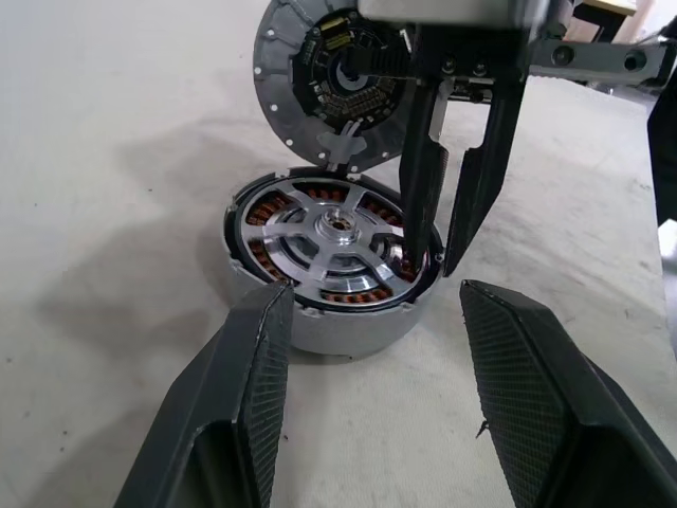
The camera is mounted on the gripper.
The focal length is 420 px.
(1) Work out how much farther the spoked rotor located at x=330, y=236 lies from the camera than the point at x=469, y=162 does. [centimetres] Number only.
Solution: 2.6
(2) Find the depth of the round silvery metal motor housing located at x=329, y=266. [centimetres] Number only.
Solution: 16.4
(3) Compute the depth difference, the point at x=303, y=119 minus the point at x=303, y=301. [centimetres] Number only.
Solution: 4.9
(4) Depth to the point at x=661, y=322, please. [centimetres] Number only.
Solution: 24.1
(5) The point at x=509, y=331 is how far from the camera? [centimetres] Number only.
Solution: 7.8
